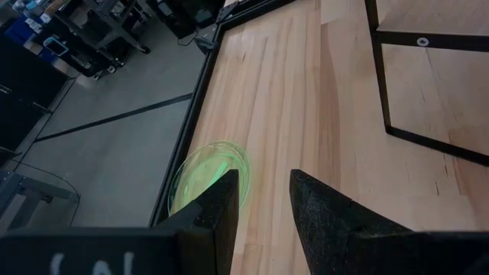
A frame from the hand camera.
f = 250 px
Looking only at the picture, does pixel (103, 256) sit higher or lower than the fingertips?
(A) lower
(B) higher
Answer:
(A) lower
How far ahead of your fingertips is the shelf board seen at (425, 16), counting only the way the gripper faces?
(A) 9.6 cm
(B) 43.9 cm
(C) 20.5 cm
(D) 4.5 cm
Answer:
(A) 9.6 cm
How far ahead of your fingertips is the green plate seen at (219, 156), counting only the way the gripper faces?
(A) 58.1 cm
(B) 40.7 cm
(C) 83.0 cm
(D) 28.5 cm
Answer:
(D) 28.5 cm
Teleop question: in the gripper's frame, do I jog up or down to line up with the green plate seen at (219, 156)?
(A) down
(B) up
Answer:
(A) down
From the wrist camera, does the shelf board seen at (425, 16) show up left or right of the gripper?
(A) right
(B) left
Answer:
(A) right
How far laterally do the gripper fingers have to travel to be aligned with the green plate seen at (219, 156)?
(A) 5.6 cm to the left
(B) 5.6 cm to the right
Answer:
(A) 5.6 cm to the left
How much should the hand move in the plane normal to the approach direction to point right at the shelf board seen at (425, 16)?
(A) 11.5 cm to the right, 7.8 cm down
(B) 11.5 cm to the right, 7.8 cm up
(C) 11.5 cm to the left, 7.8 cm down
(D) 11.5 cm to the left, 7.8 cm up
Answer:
(B) 11.5 cm to the right, 7.8 cm up
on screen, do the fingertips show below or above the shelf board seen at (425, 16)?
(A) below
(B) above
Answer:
(A) below
